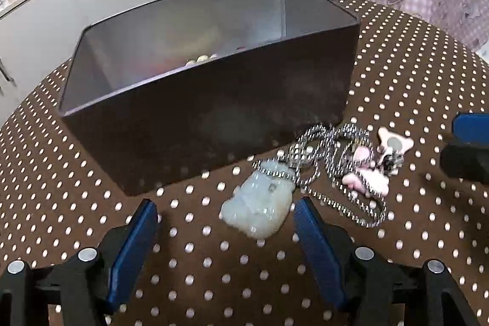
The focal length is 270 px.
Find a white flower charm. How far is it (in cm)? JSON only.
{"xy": [257, 210], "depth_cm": 11.8}
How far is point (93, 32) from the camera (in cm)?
14.8
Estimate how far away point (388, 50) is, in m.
0.194
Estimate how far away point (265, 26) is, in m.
0.185
